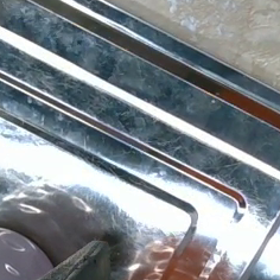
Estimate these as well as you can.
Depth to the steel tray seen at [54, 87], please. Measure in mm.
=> Roughly 286 millimeters.
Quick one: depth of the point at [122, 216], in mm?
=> 293 millimeters or so.
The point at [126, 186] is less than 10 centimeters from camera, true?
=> no
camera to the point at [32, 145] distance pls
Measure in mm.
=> Close to 297 millimeters.
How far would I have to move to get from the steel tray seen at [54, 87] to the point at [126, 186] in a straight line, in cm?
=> Close to 7.2 centimeters.
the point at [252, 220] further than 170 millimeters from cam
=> yes
